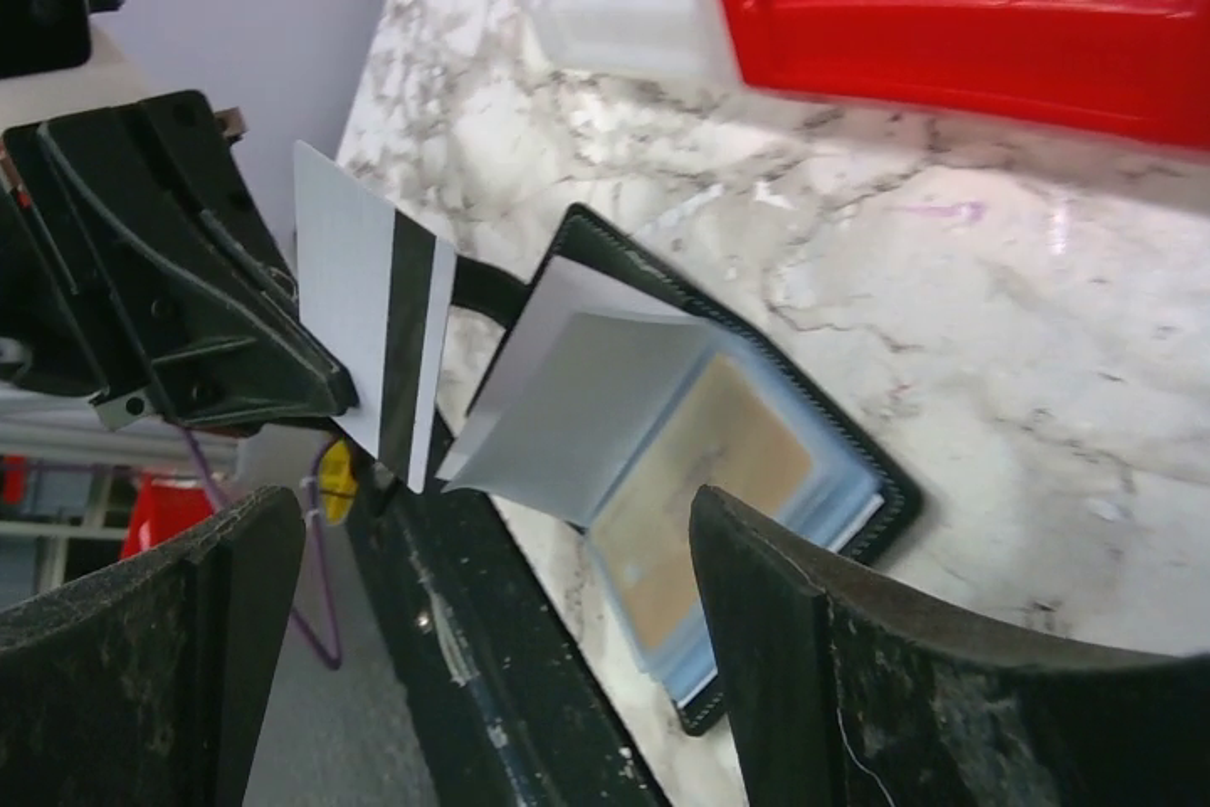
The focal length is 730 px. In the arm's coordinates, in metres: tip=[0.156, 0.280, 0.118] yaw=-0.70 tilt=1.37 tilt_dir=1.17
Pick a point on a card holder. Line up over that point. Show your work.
Card holder: at (590, 242)
Where the gripper would land: (811, 542)
Gap right in the image ≈ -0.043 m
Gap up in the image ≈ 0.106 m
Image right, in the arm's axes = (cos(yaw), sin(yaw)) = (cos(-0.70), sin(-0.70)) = (0.765, -0.644)
Image up, in the arm's axes = (-sin(yaw), cos(yaw)) = (0.644, 0.765)
Move = gap right × image right + gap up × image up = -0.043 × (0.765, -0.644) + 0.106 × (0.644, 0.765) = (0.035, 0.109) m
Target = tip + move = (0.156, 0.280) + (0.035, 0.109) = (0.191, 0.389) m
Length of the move = √(0.035² + 0.109²) = 0.114 m
Lined up before the move (within 0.02 m)? 0.114 ≥ 0.02, so no
